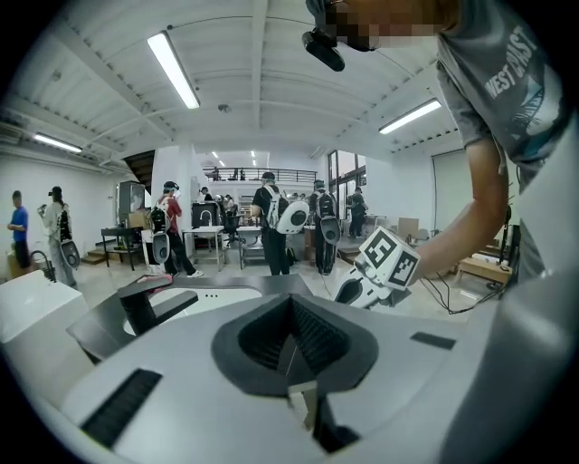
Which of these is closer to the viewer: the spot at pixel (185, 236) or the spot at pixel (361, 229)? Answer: spot at pixel (185, 236)
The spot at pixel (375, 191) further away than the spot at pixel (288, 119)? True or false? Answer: true
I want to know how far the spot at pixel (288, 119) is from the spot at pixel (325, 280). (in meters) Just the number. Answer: 3.10
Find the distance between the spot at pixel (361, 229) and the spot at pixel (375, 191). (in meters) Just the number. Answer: 1.41
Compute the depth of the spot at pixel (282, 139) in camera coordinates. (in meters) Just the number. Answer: 2.67
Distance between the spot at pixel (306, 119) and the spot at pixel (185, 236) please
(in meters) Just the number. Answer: 3.31
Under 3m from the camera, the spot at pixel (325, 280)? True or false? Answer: true
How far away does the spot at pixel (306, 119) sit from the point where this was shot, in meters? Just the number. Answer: 2.22
